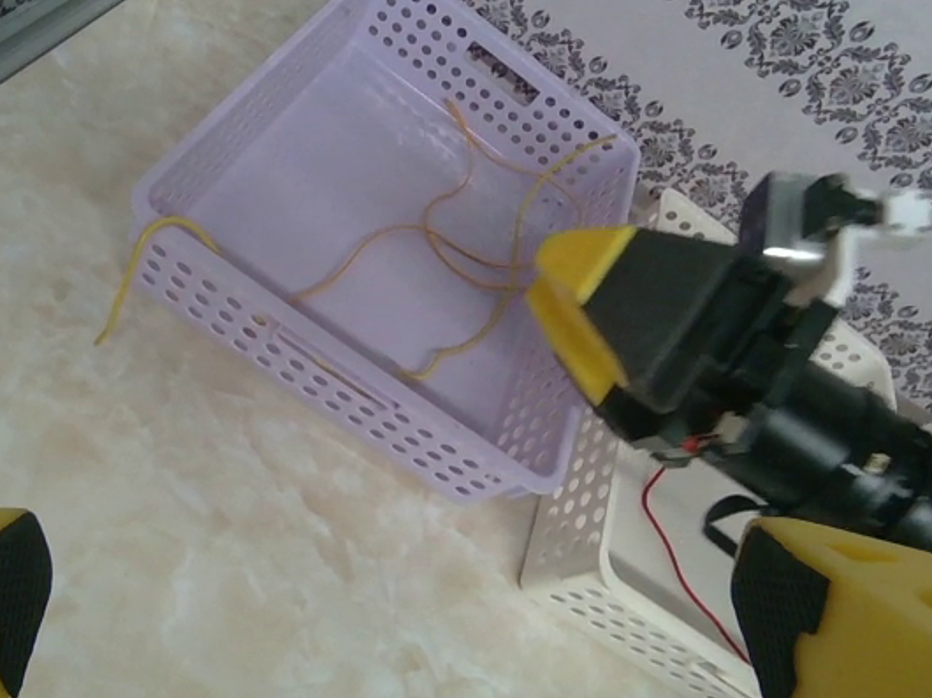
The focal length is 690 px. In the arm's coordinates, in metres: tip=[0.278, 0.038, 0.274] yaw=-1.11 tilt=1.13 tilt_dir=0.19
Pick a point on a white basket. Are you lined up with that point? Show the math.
White basket: at (597, 563)
Going straight down, the gripper lands at: (80, 695)
Offset right in the picture ≈ 0.216 m
Offset up in the picture ≈ 0.061 m
Picture right, in the arm's axes = (cos(yaw), sin(yaw)) = (cos(-1.11), sin(-1.11)) = (0.445, -0.896)
Picture up, in the arm's axes = (-sin(yaw), cos(yaw)) = (0.896, 0.445)
Move = offset right × picture right + offset up × picture up = 0.216 × (0.445, -0.896) + 0.061 × (0.896, 0.445) = (0.151, -0.166) m
New position = tip + move = (0.278, 0.038) + (0.151, -0.166) = (0.429, -0.128) m
Distance to move = √(0.151² + (-0.166)²) = 0.224 m
Lined up (within 0.02 m)? 0.224 ≥ 0.02, so no
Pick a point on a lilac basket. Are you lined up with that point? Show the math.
Lilac basket: at (331, 148)
Going straight down, the gripper lands at: (80, 695)
Offset right in the picture ≈ 0.088 m
Offset up in the picture ≈ 0.350 m
Picture right, in the arm's axes = (cos(yaw), sin(yaw)) = (cos(-1.11), sin(-1.11)) = (0.445, -0.896)
Picture up, in the arm's axes = (-sin(yaw), cos(yaw)) = (0.896, 0.445)
Move = offset right × picture right + offset up × picture up = 0.088 × (0.445, -0.896) + 0.350 × (0.896, 0.445) = (0.353, 0.077) m
New position = tip + move = (0.278, 0.038) + (0.353, 0.077) = (0.631, 0.115) m
Distance to move = √(0.353² + 0.077²) = 0.361 m
Lined up (within 0.02 m)? 0.361 ≥ 0.02, so no
